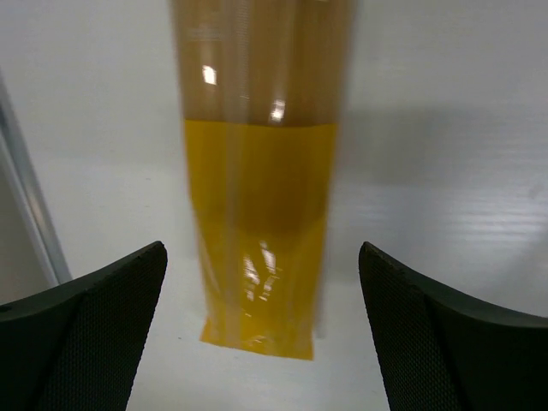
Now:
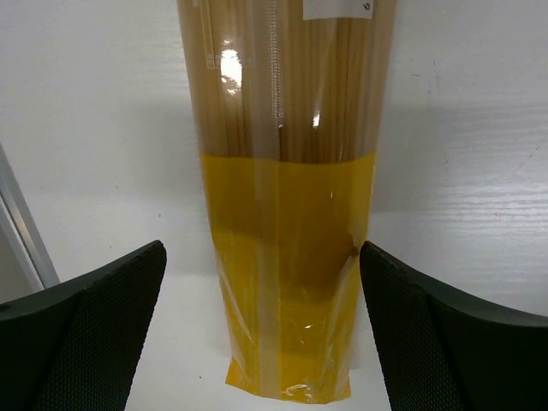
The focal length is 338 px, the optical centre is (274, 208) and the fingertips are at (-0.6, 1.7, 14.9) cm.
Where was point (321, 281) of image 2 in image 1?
[281, 240]
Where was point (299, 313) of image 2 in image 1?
[260, 270]
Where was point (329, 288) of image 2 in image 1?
[289, 246]
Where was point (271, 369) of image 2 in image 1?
[234, 321]
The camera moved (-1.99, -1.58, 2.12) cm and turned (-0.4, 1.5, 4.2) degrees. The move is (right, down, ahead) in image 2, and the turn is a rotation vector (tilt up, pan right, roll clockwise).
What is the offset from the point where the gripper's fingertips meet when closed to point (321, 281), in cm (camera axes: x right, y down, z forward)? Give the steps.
In image 1: (281, 240)
Lens distortion: small
Corrected for the turn = (281, 240) rotated by (0.4, -1.5, -4.2) degrees = (274, 237)
Disparity in x = 274 - 321 = -47 px
Pixels from centre = 274 - 274 = 0 px
Depth = (focal length * move right - pixels from centre * move ahead) / disparity = (338 * (-1.99) - 0 * 2.12) / (-47) = (-672.62 - 0) / (-47) = -672.62 / (-47) = 14.3 cm
Right of the camera = (x - centre x) * depth / focal length = (321 - 274) * 14.3 / 338 = 2.0 cm
Down from the camera = (y - centre y) * depth / focal length = (281 - 208) * 14.3 / 338 = 3.1 cm
Offset = (right, down, depth) - fingertips = (2.0, 3.1, 14.3) - (-0.6, 1.7, 14.9) = (2.6, 1.4, -0.6) cm
If I closed now, would that point be between the fingertips? maybe
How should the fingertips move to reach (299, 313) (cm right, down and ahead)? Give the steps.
In image 1: (260, 270)
Lens distortion: small
Corrected for the turn = (260, 270) rotated by (0.4, -1.5, -4.2) degrees = (256, 269)
Disparity in y = 269 - 313 = -44 px
Pixels from centre = 269 - 208 = 61 px
Depth = (focal length * move down - pixels from centre * move ahead) / disparity = (338 * (-1.58) - 61 * 2.12) / (-44) = (-534.04 - 129.32) / (-44) = -663.36 / (-44) = 15.1 cm
Right of the camera = (x - centre x) * depth / focal length = (299 - 274) * 15.1 / 338 = 1.1 cm
Down from the camera = (y - centre y) * depth / focal length = (313 - 208) * 15.1 / 338 = 4.7 cm
Offset = (right, down, depth) - fingertips = (1.1, 4.7, 15.1) - (-0.6, 1.7, 14.9) = (1.7, 3.0, 0.2) cm
If I closed now, would that point be between the fingertips? no
